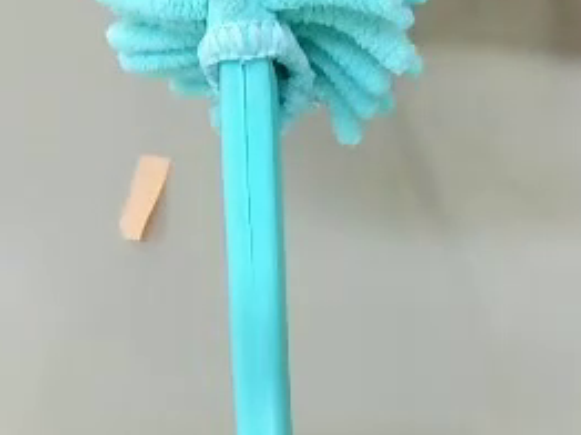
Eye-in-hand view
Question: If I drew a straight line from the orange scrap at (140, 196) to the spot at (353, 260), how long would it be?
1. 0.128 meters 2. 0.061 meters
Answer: 1. 0.128 meters

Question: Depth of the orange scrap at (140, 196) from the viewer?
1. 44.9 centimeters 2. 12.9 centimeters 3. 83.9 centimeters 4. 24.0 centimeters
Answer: 1. 44.9 centimeters

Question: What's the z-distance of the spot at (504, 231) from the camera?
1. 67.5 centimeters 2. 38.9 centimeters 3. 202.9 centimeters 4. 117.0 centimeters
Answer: 2. 38.9 centimeters

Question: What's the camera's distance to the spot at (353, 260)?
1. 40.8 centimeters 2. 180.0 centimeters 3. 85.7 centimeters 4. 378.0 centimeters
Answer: 1. 40.8 centimeters

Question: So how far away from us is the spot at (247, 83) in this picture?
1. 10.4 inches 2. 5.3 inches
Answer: 2. 5.3 inches

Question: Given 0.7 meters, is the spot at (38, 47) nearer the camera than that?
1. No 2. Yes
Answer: 2. Yes

